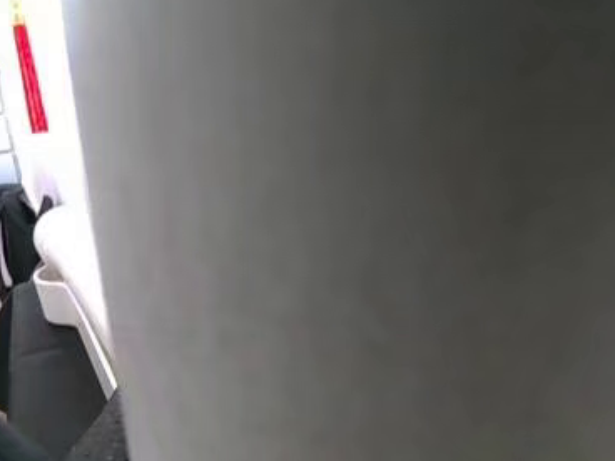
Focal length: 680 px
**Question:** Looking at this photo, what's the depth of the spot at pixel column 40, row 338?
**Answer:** The spot at pixel column 40, row 338 sits about 19.5 in away.

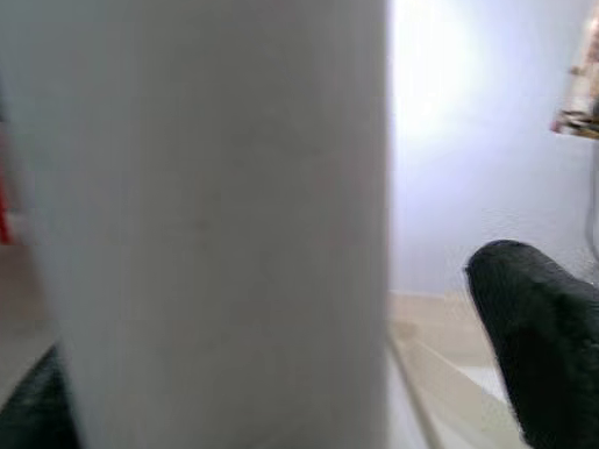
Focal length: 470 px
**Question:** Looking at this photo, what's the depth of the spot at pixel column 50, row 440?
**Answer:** The spot at pixel column 50, row 440 sits about 2.4 in away.

